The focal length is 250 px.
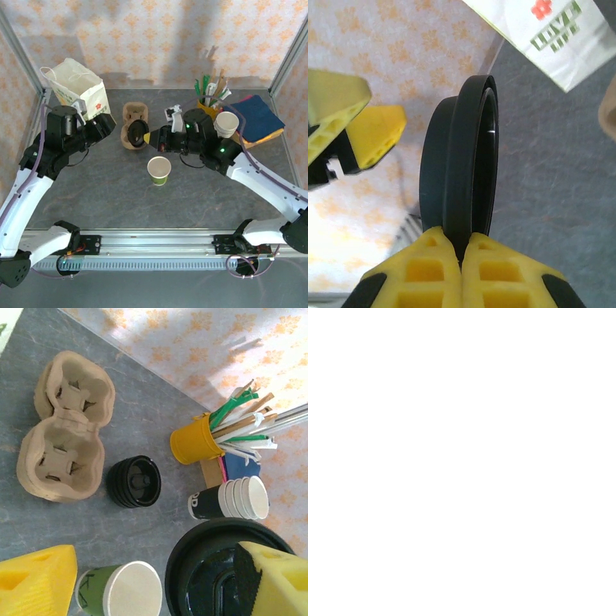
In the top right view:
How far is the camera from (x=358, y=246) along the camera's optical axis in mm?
697

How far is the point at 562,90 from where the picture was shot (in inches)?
18.22

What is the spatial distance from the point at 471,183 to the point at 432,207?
0.066 ft

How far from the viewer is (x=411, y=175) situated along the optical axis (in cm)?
72.5

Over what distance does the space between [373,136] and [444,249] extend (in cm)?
16.4

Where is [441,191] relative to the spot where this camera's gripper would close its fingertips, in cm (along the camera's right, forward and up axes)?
(-0.9, 0.0, 2.1)

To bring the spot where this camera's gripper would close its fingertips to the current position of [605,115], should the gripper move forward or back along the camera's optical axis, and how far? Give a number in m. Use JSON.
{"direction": "forward", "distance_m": 0.207}

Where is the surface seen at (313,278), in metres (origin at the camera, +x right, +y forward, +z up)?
(-0.387, 0.655, -0.325)

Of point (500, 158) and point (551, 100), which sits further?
point (500, 158)

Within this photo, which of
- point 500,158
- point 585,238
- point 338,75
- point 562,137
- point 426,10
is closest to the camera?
point 338,75

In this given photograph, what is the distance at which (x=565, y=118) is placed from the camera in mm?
438

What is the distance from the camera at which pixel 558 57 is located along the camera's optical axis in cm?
39.0

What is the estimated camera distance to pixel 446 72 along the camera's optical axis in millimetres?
698

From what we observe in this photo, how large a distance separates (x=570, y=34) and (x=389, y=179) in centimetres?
54.6

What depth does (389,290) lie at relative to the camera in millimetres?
57

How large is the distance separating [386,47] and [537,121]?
400 millimetres

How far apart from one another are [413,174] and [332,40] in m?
0.384

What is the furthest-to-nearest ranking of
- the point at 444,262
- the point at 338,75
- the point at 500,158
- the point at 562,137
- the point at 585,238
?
the point at 500,158
the point at 562,137
the point at 585,238
the point at 338,75
the point at 444,262

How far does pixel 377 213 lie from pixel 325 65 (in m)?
0.396

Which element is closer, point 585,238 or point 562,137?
point 585,238

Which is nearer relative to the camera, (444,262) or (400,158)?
(444,262)

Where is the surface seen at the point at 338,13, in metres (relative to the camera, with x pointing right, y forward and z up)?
(-0.266, 0.534, 0.303)

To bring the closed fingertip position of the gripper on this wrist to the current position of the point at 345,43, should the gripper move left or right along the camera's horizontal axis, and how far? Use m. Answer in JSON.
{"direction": "left", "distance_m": 0.261}

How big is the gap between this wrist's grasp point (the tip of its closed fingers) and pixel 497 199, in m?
0.413

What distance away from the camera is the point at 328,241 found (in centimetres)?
65.1

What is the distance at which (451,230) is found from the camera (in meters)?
0.085

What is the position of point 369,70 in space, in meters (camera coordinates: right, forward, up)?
(-0.221, 0.595, 0.198)
